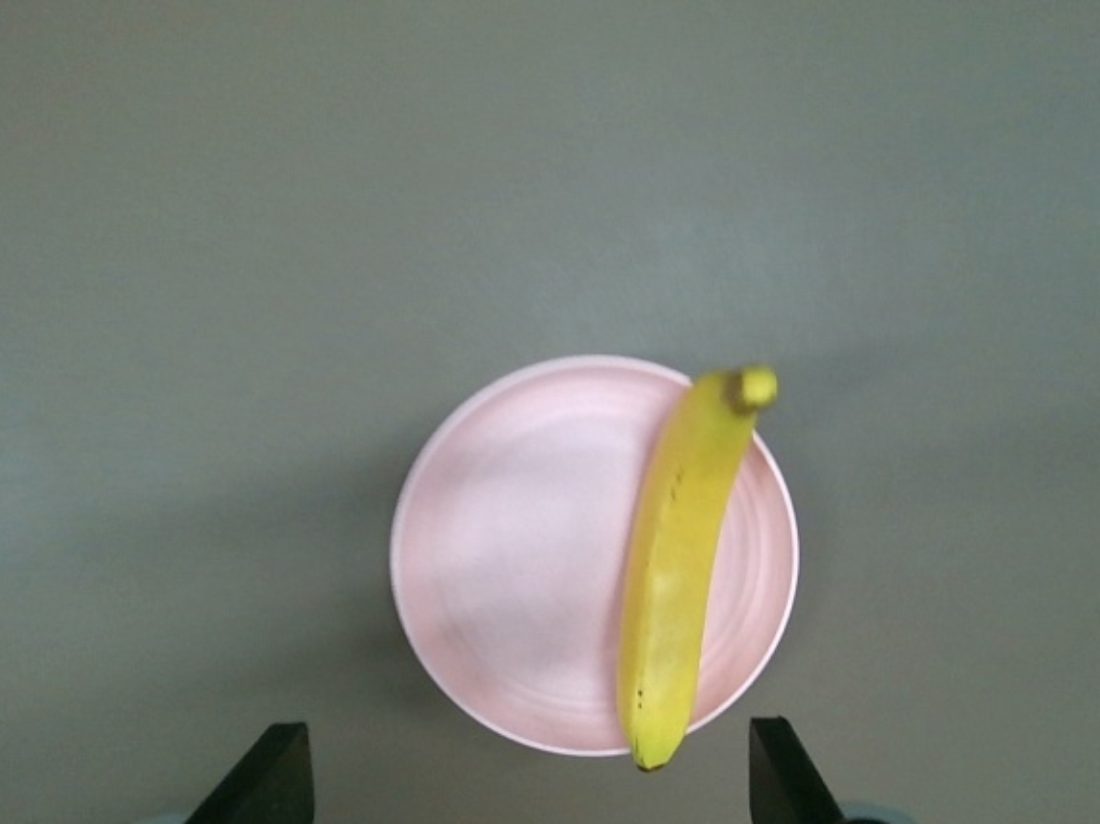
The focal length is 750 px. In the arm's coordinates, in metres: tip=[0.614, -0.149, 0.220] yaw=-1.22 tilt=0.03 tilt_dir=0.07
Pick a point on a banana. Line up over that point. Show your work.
Banana: at (682, 566)
Going straight down, the gripper lands at: (552, 545)
Gap right in the image ≈ 0.061 m
Gap up in the image ≈ -0.003 m
Image right, in the arm's axes = (cos(yaw), sin(yaw)) = (cos(-1.22), sin(-1.22)) = (0.344, -0.939)
Image up, in the arm's axes = (-sin(yaw), cos(yaw)) = (0.939, 0.344)
Move = gap right × image right + gap up × image up = 0.061 × (0.344, -0.939) + (-0.003) × (0.939, 0.344) = (0.018, -0.058) m
Goal = tip + move = (0.614, -0.149) + (0.018, -0.058) = (0.632, -0.207) m
Distance to move = √(0.018² + (-0.058)²) = 0.061 m
Lined up to begin with (within 0.02 m)? 0.061 ≥ 0.02, so no
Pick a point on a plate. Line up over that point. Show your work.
Plate: at (509, 559)
Going straight down, the gripper lands at: (552, 545)
Gap right in the image ≈ -0.021 m
Gap up in the image ≈ -0.006 m
Image right, in the arm's axes = (cos(yaw), sin(yaw)) = (cos(-1.22), sin(-1.22)) = (0.344, -0.939)
Image up, in the arm's axes = (-sin(yaw), cos(yaw)) = (0.939, 0.344)
Move = gap right × image right + gap up × image up = -0.021 × (0.344, -0.939) + (-0.006) × (0.939, 0.344) = (-0.013, 0.018) m
Goal = tip + move = (0.614, -0.149) + (-0.013, 0.018) = (0.601, -0.131) m
Distance to move = √((-0.013)² + 0.018²) = 0.022 m
Lined up to begin with (within 0.02 m)? 0.022 ≥ 0.02, so no
